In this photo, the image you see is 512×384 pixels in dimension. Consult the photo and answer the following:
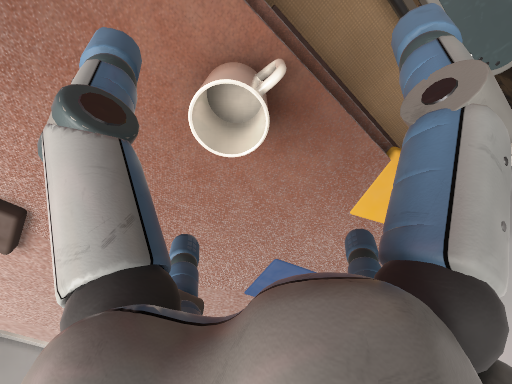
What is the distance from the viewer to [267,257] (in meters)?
0.58

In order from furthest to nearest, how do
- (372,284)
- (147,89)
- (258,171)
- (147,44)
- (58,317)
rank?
1. (58,317)
2. (258,171)
3. (147,89)
4. (147,44)
5. (372,284)

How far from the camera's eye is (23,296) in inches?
27.24

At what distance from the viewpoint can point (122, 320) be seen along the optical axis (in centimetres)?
4.1

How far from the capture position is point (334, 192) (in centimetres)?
46.1

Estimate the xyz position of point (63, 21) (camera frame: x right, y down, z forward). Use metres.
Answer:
(-0.231, -0.204, 0.305)

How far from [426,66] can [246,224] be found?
0.45 metres

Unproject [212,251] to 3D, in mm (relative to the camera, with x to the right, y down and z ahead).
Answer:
(-97, 133, 567)

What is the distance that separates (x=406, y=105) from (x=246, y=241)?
493mm

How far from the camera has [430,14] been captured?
0.10 metres

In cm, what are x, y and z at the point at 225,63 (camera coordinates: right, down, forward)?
(-3.9, -16.5, 32.7)

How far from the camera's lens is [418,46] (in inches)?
3.52

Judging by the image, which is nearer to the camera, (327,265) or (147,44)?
(147,44)

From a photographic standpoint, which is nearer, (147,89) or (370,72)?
(147,89)

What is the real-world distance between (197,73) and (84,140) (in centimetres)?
31.4

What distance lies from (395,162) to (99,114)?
44.5cm

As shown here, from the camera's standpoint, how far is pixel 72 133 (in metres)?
0.06

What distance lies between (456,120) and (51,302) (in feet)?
3.13

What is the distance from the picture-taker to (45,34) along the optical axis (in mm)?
313

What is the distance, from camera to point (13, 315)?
29.87 inches

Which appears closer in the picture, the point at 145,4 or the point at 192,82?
the point at 145,4

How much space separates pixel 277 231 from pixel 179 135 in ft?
0.88

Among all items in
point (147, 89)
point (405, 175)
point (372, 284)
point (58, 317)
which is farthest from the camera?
point (58, 317)
